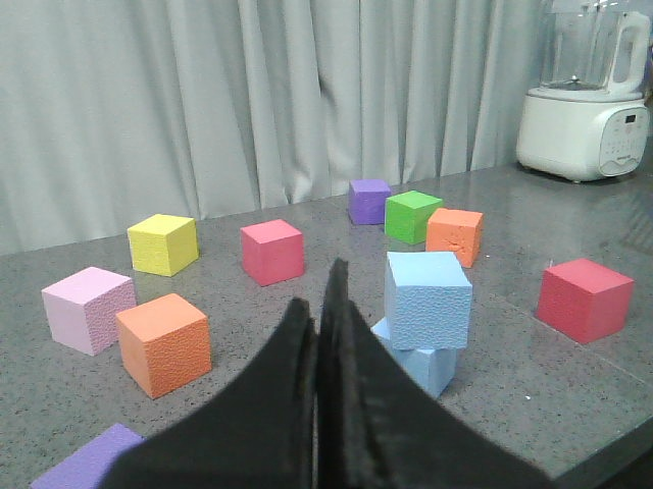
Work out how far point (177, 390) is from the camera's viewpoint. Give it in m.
0.452 m.
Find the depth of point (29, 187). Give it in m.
0.718 m.
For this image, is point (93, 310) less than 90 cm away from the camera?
Yes.
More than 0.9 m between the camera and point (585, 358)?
No.
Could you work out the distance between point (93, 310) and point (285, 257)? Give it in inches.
9.0 in.
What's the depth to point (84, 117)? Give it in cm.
72.0 cm.
